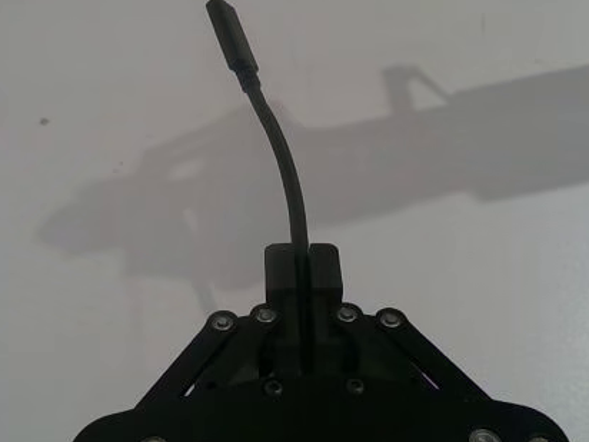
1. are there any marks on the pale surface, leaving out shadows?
yes, there are a few small dark specks on the left side.
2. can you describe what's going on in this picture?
a black gripper is holding a thin dark cable with a connector on its free end. behind it is a plain pale surface with a big soft shadow across it, which looks like the shadow of a robot arm.
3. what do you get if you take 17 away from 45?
45 minus 17 is 28.
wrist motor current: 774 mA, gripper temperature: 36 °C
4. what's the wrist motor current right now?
774 mA
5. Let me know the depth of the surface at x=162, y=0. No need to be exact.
415 millimeters.
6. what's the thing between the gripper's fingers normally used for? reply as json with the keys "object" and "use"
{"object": "cable", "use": "connecting devices to carry power or data"}
